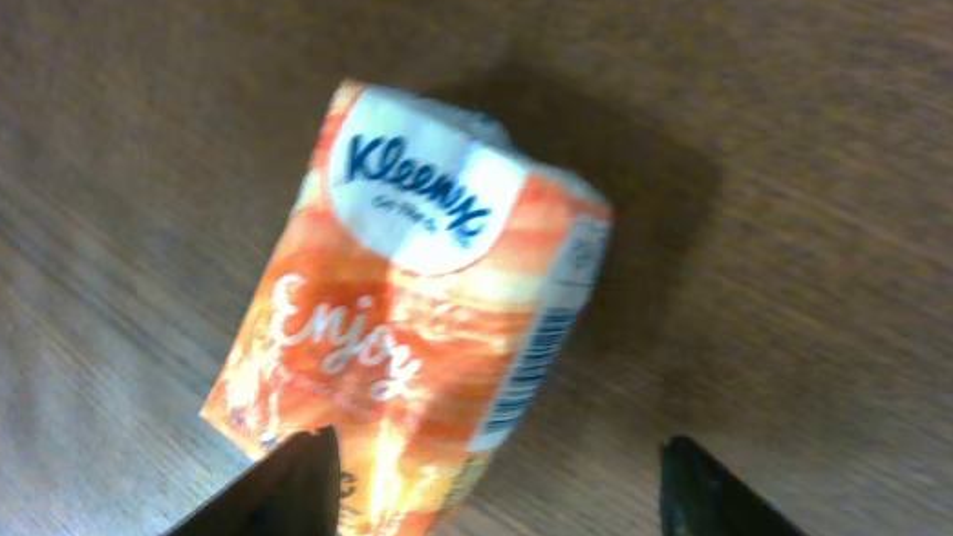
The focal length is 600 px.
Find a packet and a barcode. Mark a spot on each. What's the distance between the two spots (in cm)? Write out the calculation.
Packet: pixel (425, 288), depth ≈ 10.1 cm
Barcode: pixel (551, 330), depth ≈ 10.1 cm
Gap in the image plane ≈ 2.3 cm
Depth gap = 10.1 - 10.1 = 0.0 cm
Straight-line distance = √(gap in the image plane² + depth gap²) = √(2.3² + 0.0²) = 2.3 cm
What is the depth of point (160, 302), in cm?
15.7
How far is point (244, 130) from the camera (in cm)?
14.7
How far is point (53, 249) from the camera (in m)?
0.17
